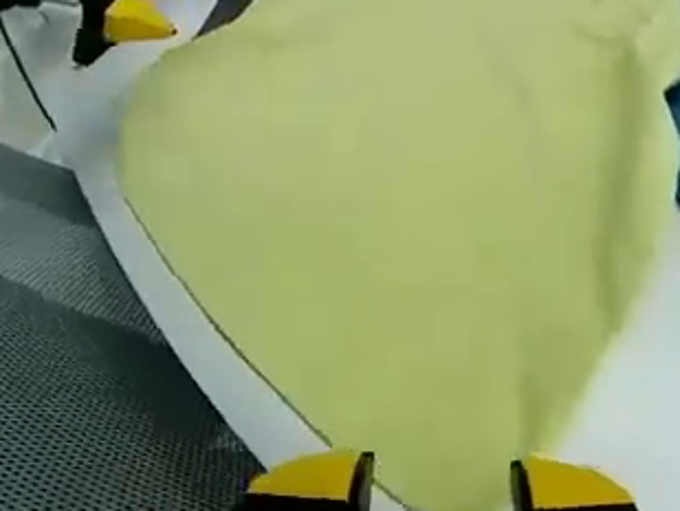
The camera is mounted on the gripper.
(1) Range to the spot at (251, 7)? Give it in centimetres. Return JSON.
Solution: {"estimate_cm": 34.8}
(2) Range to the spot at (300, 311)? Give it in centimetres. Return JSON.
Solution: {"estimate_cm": 19.5}
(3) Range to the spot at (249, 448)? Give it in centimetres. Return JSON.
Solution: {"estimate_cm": 17.8}
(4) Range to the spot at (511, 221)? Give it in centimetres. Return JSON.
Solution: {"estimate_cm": 18.1}
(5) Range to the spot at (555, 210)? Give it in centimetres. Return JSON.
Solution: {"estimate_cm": 17.6}
